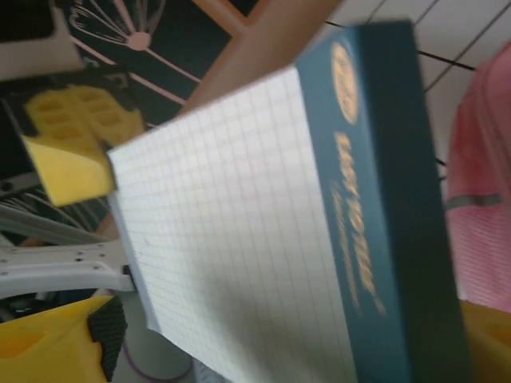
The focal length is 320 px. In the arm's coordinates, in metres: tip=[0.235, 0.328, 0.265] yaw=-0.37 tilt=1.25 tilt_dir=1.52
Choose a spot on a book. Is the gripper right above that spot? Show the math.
Book: at (239, 223)
Going straight down, the gripper lands at: (262, 311)
Gap right in the image ~ 0.015 m (measured parallel to the ground, though from here the point appears left of the landing spot)
Gap up in the image ~ 0.013 m
Image right, in the arm's axes = (cos(yaw), sin(yaw)) = (cos(-0.37), sin(-0.37)) = (0.932, -0.362)
Image up, in the arm's axes = (-sin(yaw), cos(yaw)) = (0.362, 0.932)
Move = gap right * image right + gap up * image up = 0.015 * (0.932, -0.362) + 0.013 * (0.362, 0.932) = (0.019, 0.007) m
Target = tip + move = (0.235, 0.328) + (0.019, 0.007) = (0.254, 0.335) m
Distance to move = sqrt(0.019**2 + 0.007**2) = 0.02025 m
Lined up (within 0.02 m)? 0.02025 >= 0.02, so no
